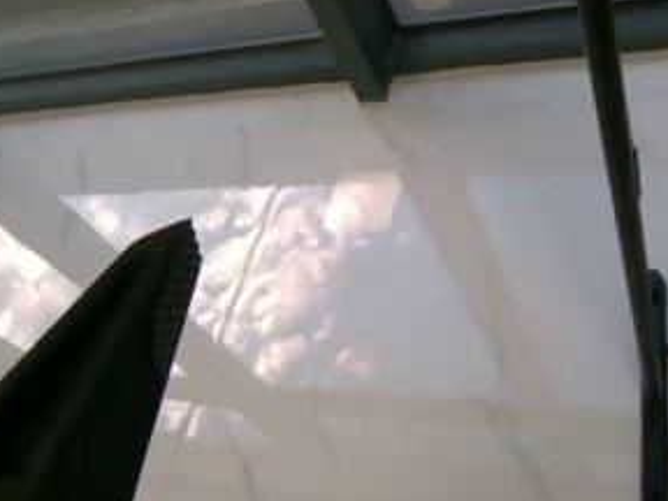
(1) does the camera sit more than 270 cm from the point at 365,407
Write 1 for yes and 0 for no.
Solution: 0
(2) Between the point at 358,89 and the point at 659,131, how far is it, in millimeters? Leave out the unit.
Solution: 594
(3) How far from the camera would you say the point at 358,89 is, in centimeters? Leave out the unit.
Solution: 153.6
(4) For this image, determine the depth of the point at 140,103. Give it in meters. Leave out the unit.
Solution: 1.849
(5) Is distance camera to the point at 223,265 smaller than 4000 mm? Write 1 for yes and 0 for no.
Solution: 1
